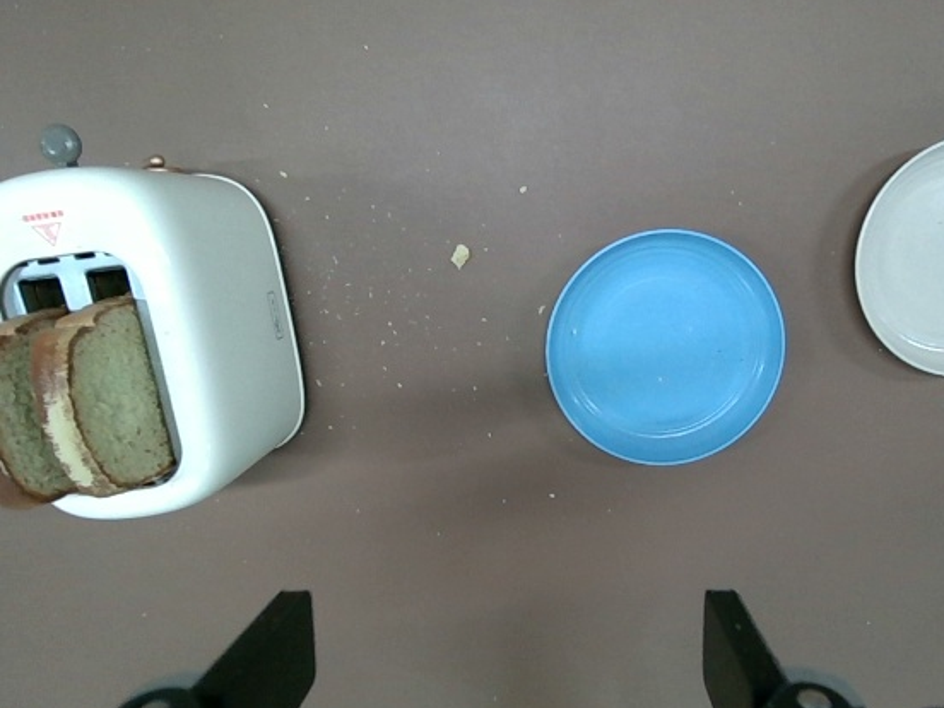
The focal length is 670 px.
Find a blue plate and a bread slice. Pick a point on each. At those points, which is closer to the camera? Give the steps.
Blue plate: at (667, 339), depth ≈ 56.4 cm
Bread slice: at (96, 390), depth ≈ 36.0 cm
Comparison: 36.0 < 56.4
Closer to the camera: bread slice
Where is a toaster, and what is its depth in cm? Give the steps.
Pixel: (180, 240)
Edge pixels: (115, 168), (185, 506)
Span in pixels = √((185 − 115)² + (506 − 168)²) = 345 px
Physical span ≈ 21.5 cm
Depth = focal length × physical span / span in pixels = 670 × 21.5 / 345 = 41.8 cm
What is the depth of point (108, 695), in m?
0.629
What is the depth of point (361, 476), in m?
0.590
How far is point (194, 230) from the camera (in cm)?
42.2
